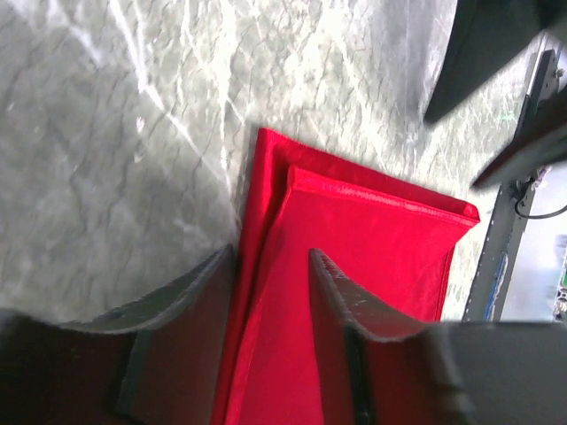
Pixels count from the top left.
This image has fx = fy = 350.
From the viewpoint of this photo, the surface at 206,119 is 140 mm away.
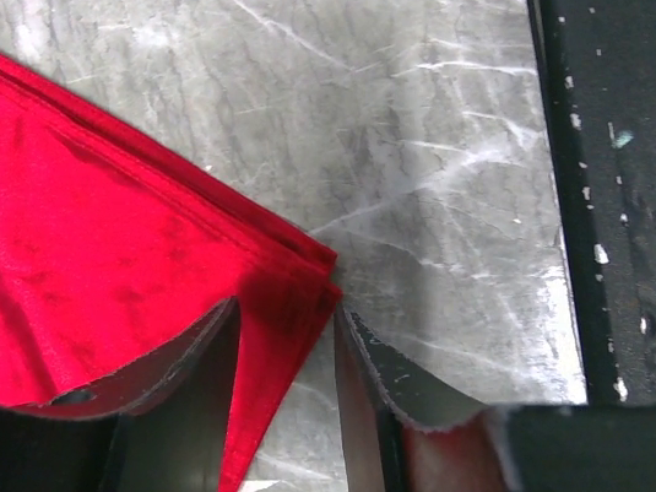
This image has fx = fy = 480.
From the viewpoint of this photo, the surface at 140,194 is 168 mm away.
